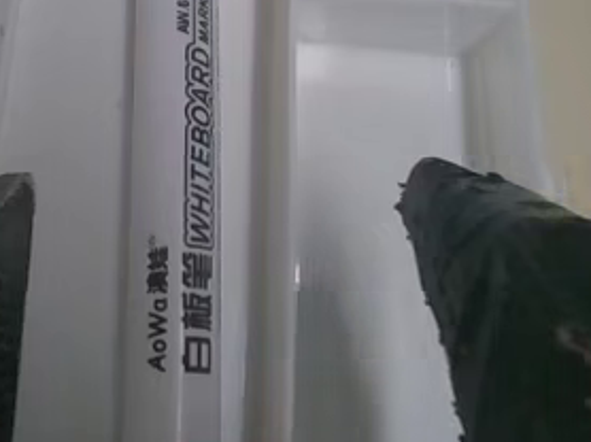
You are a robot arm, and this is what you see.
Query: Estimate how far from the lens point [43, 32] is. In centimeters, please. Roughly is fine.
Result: 13 cm
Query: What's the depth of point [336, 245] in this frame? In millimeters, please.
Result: 135 mm
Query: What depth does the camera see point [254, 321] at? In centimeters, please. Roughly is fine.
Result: 13 cm
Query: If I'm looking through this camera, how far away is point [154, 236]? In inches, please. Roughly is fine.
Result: 5 in
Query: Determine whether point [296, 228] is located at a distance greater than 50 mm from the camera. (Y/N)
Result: Y
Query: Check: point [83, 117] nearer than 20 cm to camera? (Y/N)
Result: Y
